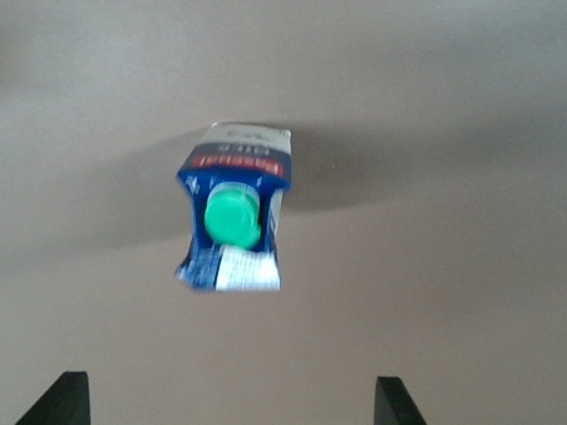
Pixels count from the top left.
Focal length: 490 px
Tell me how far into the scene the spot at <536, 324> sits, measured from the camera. Estimated at 21.2in.
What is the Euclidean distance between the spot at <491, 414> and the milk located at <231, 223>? Roughly 18.3in in a straight line.
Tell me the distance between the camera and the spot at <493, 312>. It's roughly 20.9in from the lens.
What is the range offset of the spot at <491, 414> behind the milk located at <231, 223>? 11.7in, approximately.
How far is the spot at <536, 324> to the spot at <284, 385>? roughly 11.3in
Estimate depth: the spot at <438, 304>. Roughly 20.7in from the viewpoint.
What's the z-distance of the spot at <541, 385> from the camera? That's 22.2in.
